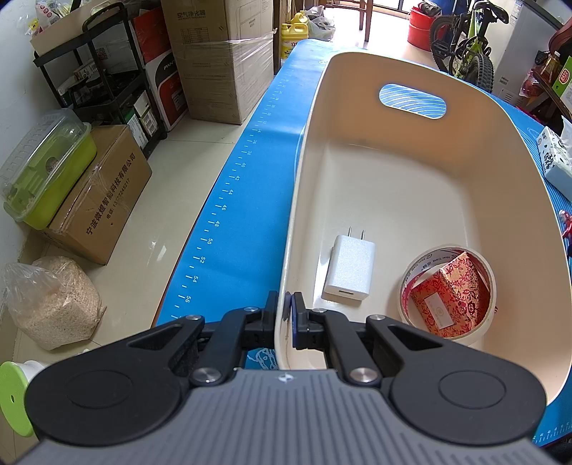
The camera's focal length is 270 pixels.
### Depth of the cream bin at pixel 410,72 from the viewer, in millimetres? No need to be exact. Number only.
216

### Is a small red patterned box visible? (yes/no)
yes

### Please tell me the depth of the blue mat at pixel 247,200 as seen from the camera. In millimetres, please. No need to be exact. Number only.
268

